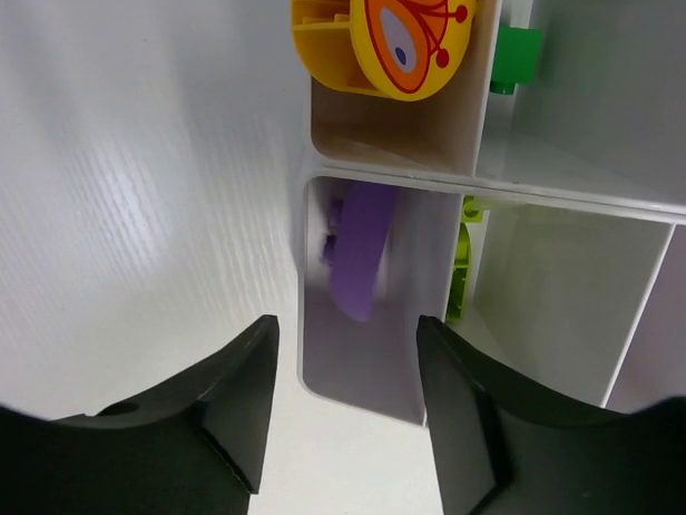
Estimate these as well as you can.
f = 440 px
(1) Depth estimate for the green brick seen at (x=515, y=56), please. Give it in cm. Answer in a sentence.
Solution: Looking through the camera, the green brick seen at (x=515, y=56) is about 16.5 centimetres away.
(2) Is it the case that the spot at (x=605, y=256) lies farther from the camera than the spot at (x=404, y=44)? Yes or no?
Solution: Yes
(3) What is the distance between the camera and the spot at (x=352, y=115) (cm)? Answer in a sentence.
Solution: The distance from the camera to the spot at (x=352, y=115) is 19.6 centimetres.
